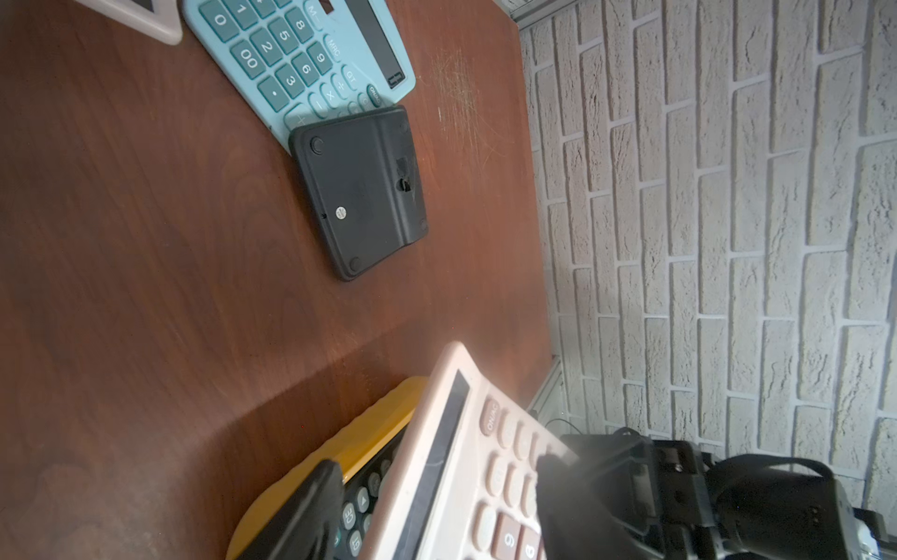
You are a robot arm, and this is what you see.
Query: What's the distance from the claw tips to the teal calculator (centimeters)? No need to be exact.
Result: 27cm.
